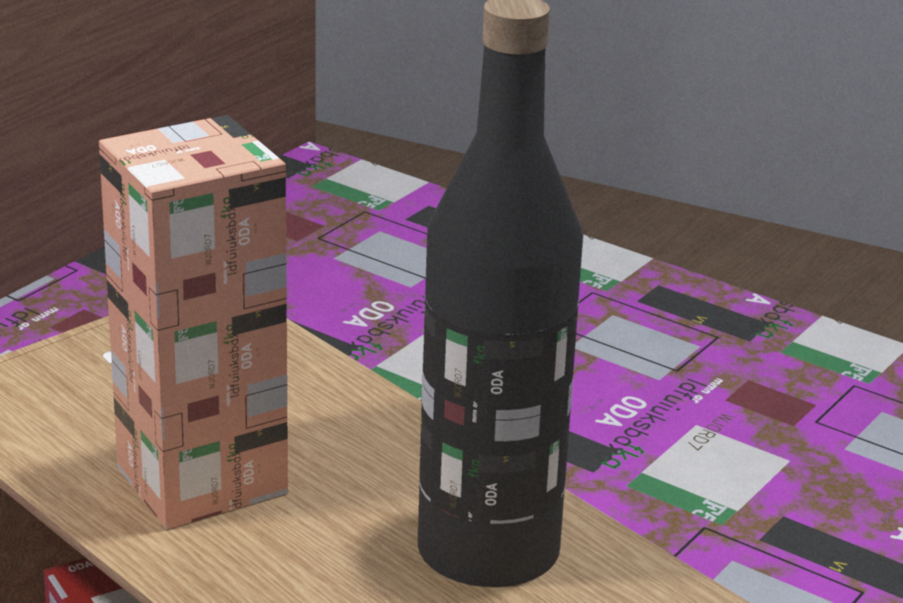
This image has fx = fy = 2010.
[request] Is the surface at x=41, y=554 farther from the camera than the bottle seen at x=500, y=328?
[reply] Yes.
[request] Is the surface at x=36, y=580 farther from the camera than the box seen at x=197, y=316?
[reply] Yes.
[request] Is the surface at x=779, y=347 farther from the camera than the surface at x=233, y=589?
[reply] Yes.
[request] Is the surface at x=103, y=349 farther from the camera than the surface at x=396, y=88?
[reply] No.
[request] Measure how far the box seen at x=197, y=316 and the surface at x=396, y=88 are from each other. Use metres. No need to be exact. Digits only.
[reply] 3.3
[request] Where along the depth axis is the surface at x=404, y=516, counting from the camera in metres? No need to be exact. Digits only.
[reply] 1.1
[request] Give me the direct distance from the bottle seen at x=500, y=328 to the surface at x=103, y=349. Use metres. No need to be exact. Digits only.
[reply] 0.4
